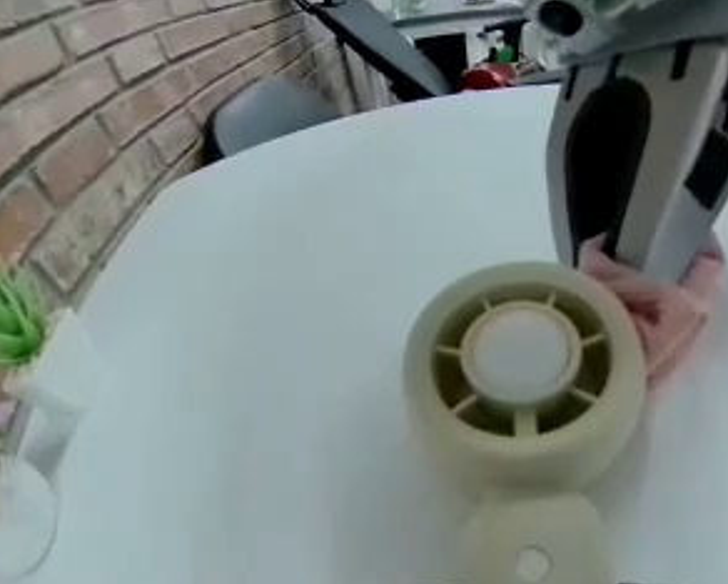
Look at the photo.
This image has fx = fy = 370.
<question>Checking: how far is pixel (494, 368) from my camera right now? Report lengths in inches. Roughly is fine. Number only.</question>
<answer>4</answer>
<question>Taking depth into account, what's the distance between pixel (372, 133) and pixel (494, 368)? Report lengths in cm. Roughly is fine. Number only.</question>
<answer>35</answer>
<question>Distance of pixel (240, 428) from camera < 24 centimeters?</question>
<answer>yes</answer>
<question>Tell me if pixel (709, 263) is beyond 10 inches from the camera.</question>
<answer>no</answer>
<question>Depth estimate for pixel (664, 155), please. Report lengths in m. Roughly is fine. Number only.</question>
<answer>0.09</answer>
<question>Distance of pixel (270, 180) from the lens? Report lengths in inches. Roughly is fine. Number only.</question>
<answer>15</answer>
